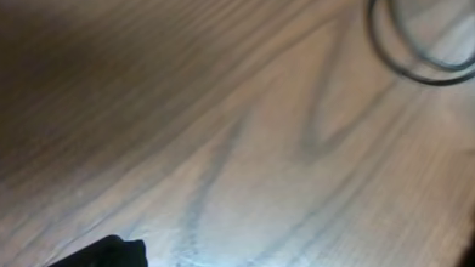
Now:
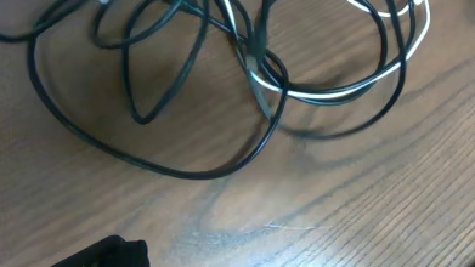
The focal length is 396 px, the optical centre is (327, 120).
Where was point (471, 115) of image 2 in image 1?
[411, 146]
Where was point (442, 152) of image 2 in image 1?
[382, 204]
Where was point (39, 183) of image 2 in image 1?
out of view
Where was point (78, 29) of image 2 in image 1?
out of view
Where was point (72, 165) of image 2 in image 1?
out of view
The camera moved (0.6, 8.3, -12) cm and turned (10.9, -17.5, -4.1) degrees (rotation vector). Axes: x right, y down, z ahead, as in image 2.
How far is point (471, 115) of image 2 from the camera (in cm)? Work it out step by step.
In image 1: (411, 146)
Lens distortion: small
Corrected for the turn = (411, 146) rotated by (-10.9, 17.5, 4.1) degrees = (551, 244)
Shift in y = 244 − 115 = 129 px
Pixels from centre = 244 − 120 = 124 px
Depth = (focal length × move down − pixels from centre × move ahead) / shift = (396 × 8.3 − 124 × (-12)) / 129 = (3286.8 − (-1488)) / 129 = 4774.8 / 129 = 37.0 cm
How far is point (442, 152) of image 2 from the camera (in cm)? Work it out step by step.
In image 1: (382, 204)
Lens distortion: small
Corrected for the turn = (382, 204) rotated by (-10.9, 17.5, 4.1) degrees = (513, 310)
Shift in y = 310 − 152 = 158 px
Pixels from centre = 310 − 120 = 190 px
Depth = (focal length × move down − pixels from centre × move ahead) / shift = (396 × 8.3 − 190 × (-12)) / 158 = (3286.8 − (-2280)) / 158 = 5566.8 / 158 = 35.2 cm
